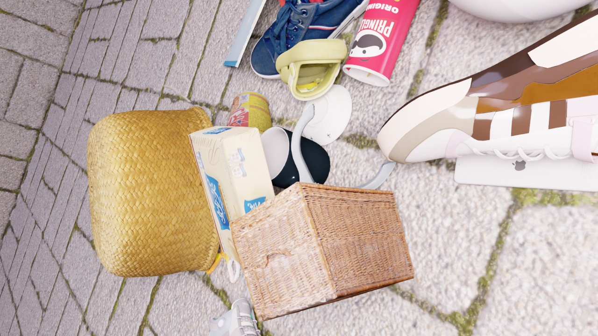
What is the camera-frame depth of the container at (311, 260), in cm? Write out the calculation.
Edge pixels: (241, 262), (400, 218)
True size across the view ≈ 18.8 cm
Apparent size = √((400 − 241)² + (262 − 218)²) = 165 px
Focal length ≈ 430 px
Distance from the camera = focal length × true size ÷ apparent size = 430 × 18.8 ÷ 165 = 49.0 cm
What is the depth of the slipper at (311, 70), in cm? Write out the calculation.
Edge pixels: (277, 58), (345, 58)
True size across the view ≈ 10.4 cm
Apparent size = 345 − 277 = 68 px
Distance from the camera = focal length × true size ÷ apparent size = 430 × 10.4 ÷ 68 = 65.8 cm
